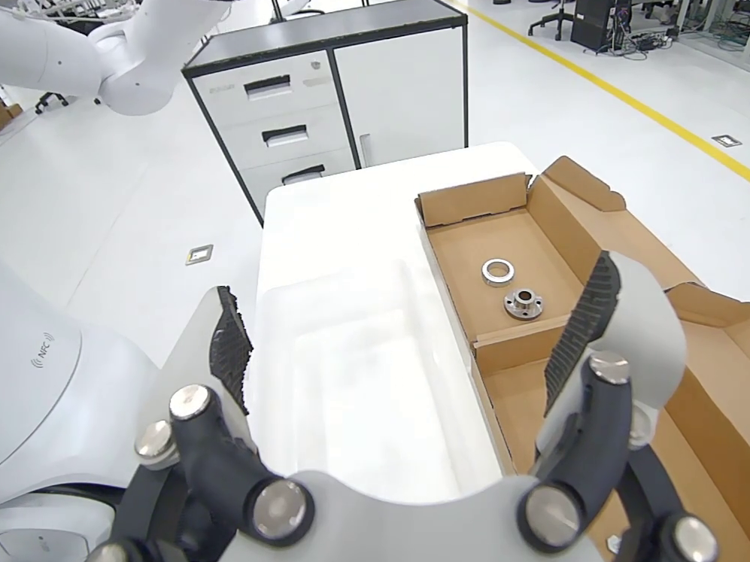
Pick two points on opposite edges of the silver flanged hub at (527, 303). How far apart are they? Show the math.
Real size ≈ 5.6 cm
Opposite edges: (504, 303), (542, 303)
Size in the image = 542 - 504 = 38 px
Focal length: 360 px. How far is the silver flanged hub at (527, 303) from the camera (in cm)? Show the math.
Depth = focal length * real size / size in the image = 360 * 5.6 / 38 = 53.1 cm
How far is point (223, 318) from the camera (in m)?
0.103
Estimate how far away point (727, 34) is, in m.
3.074
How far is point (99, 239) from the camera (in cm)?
196.6
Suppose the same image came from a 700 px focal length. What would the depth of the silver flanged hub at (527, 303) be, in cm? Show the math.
Depth = focal length * real size / size in the image = 700 * 5.6 / 38 = 103.2 cm
